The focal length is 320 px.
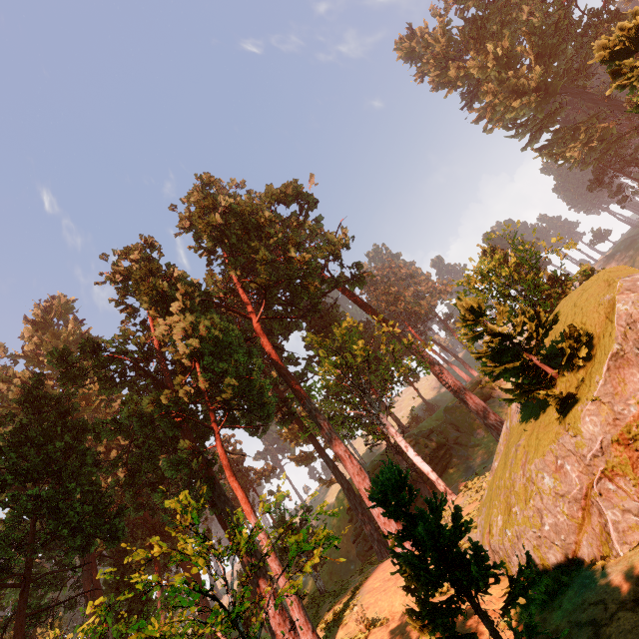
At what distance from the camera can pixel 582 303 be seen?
33.2 ft

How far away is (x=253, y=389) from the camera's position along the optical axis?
70.0ft

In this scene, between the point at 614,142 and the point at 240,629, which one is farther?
the point at 614,142

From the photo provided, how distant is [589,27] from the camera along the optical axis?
4453 centimetres

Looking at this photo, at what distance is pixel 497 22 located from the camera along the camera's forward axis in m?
53.3

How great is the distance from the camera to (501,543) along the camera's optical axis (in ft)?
28.5

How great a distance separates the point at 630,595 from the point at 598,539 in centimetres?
172

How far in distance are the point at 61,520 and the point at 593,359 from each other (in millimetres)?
25758

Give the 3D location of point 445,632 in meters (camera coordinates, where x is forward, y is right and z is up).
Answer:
(4.45, 1.76, -4.36)

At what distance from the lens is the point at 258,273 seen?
33469 millimetres

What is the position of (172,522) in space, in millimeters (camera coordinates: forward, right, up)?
(17797, -8203, -11318)

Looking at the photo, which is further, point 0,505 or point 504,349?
point 0,505

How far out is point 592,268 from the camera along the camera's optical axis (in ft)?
91.7

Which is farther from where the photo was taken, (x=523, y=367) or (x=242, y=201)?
(x=242, y=201)

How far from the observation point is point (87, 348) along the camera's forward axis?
2244 centimetres

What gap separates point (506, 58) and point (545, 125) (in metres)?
13.4

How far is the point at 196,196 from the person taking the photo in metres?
36.4

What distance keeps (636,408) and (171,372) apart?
2776 centimetres

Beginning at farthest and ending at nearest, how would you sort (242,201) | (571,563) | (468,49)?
(468,49) → (242,201) → (571,563)

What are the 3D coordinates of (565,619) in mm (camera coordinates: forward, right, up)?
(5836, 4495, -5480)

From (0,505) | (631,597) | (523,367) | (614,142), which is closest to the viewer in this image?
(631,597)

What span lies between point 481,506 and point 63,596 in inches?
4099

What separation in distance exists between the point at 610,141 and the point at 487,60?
81.7ft
